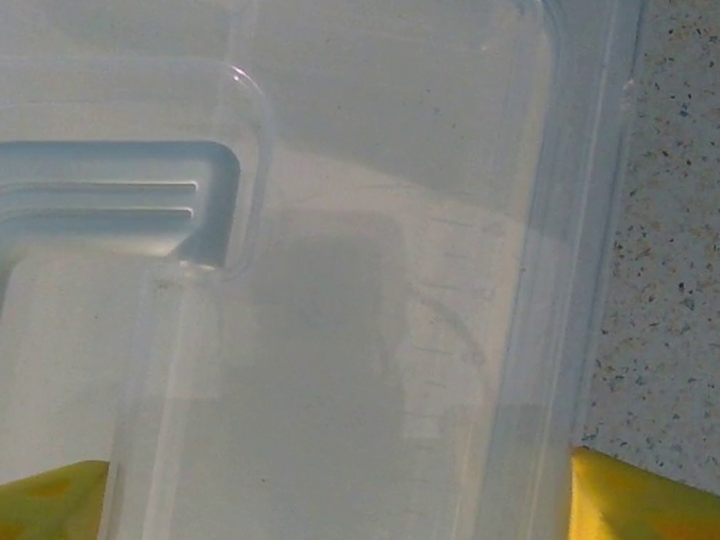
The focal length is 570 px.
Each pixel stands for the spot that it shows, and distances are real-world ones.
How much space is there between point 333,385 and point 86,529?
0.137 meters

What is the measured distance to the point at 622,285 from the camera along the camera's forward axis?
0.224 meters

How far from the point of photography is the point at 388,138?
21.6 centimetres

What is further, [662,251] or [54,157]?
[662,251]

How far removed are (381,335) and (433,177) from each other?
0.063 meters

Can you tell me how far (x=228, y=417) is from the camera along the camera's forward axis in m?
0.207

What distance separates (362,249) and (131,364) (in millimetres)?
96

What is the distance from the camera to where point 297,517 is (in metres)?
0.209

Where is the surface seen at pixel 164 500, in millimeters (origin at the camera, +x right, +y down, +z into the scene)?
(-73, 86, 204)

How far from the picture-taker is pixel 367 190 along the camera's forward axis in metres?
0.215

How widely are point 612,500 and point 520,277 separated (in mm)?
149

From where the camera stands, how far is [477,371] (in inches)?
8.54

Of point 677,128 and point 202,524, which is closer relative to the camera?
point 202,524

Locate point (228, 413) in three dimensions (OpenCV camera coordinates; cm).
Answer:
(-4.9, 5.3, 20.8)

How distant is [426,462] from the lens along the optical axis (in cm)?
21.4

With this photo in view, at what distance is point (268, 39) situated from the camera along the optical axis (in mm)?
212

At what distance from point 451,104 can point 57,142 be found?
5.83 inches

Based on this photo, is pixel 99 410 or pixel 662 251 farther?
pixel 662 251

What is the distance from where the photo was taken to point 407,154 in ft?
0.710

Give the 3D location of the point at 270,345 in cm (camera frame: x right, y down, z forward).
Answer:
(-3.4, 2.8, 21.0)

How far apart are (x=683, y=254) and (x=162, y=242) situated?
199mm
